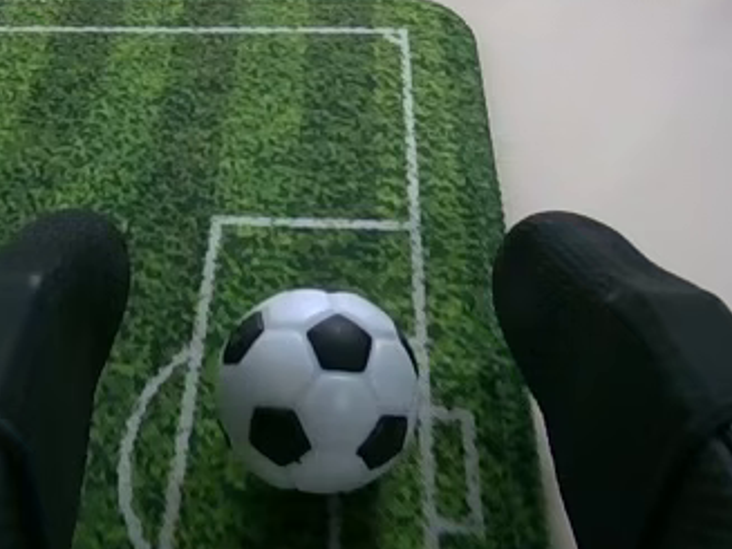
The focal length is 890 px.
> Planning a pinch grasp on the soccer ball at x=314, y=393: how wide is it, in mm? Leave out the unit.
23
